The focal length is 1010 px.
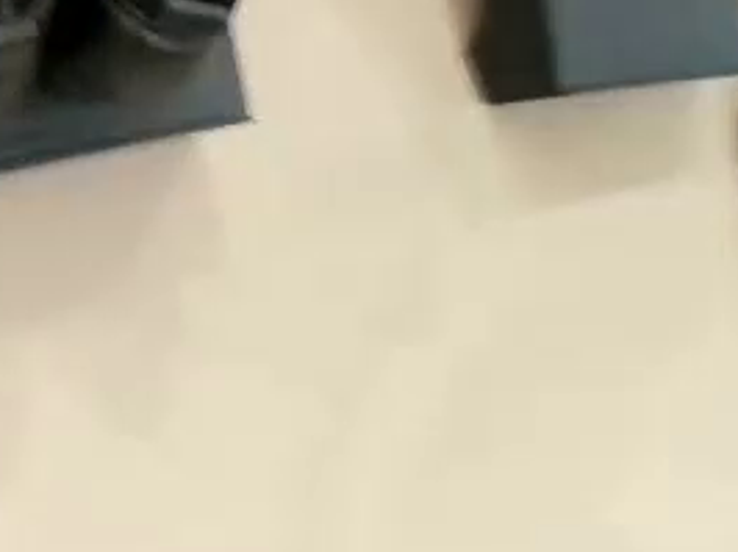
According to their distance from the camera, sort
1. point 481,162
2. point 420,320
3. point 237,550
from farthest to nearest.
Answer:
1. point 481,162
2. point 420,320
3. point 237,550

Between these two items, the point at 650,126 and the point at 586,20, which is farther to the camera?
the point at 650,126

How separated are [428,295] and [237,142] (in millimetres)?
131

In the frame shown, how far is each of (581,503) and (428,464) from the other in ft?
0.356

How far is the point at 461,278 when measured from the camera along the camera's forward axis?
21.80 inches

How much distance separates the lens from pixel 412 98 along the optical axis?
0.566 m

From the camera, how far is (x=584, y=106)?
643 millimetres

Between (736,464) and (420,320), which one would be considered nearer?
(420,320)

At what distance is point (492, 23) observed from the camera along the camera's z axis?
57.6 cm

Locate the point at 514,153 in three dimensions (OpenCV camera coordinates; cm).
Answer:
(8.7, -7.4, 59.7)

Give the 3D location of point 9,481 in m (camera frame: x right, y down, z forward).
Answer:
(-0.152, 0.084, 0.400)

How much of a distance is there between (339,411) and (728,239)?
35.0cm

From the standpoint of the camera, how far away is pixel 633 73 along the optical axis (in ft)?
1.900

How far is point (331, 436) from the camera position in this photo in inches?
19.14

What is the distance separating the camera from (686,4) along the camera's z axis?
2.007 ft

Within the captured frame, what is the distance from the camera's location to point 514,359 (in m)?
0.559

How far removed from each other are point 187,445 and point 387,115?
0.218 meters

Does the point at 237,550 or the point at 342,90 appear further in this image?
the point at 342,90

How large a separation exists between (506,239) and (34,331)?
0.276m

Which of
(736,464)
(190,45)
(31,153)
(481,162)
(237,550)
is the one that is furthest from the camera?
(736,464)

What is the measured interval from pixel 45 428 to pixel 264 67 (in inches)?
8.68

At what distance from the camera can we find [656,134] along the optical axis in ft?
2.213

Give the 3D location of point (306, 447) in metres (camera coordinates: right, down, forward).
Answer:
(-0.030, 0.082, 0.477)
